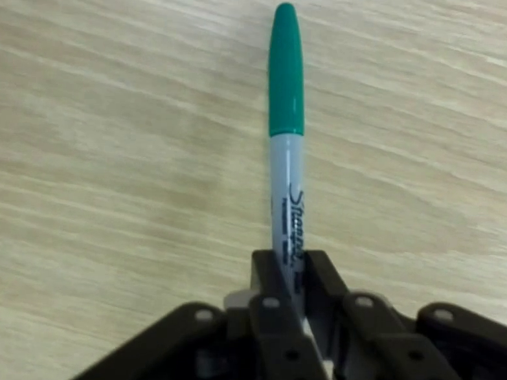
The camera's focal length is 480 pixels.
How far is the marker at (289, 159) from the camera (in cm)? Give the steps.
Physical size ≈ 1.1 cm
Endpoints: (270, 160), (303, 159)
Size in the image = √((303 - 270)² + (160 - 159)²) = 33 px
Depth = focal length × physical size / size in the image = 480 × 1.1 / 33 = 16.0 cm
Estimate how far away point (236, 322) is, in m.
0.127
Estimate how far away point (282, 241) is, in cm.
16.4
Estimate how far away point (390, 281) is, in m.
0.209
